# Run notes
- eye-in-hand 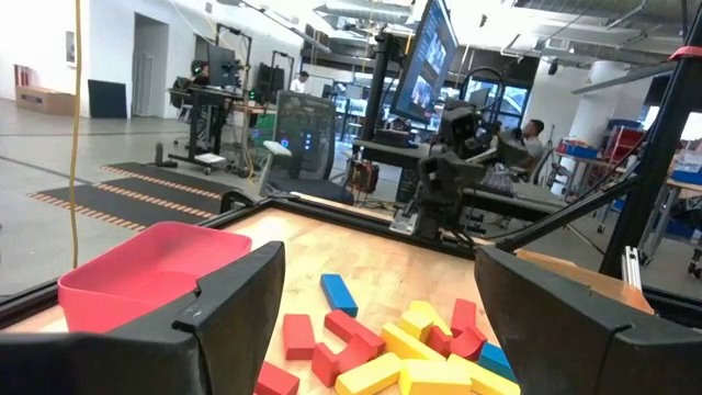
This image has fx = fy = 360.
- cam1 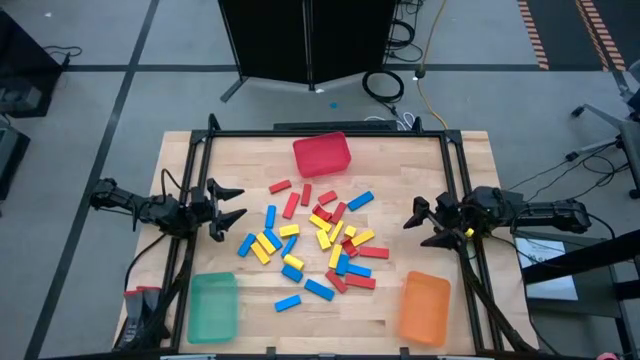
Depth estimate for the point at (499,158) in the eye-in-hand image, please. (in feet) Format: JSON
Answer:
{"estimate_ft": 1.8}
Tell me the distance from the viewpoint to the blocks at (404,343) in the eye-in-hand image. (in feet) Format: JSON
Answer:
{"estimate_ft": 1.3}
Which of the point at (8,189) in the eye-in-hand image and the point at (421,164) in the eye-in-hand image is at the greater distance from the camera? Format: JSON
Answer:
{"estimate": "point at (8,189) in the eye-in-hand image"}
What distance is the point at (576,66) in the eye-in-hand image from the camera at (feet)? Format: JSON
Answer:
{"estimate_ft": 16.3}
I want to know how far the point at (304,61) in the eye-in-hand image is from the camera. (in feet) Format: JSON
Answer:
{"estimate_ft": 17.1}
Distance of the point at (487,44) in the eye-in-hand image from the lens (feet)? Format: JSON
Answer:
{"estimate_ft": 16.8}
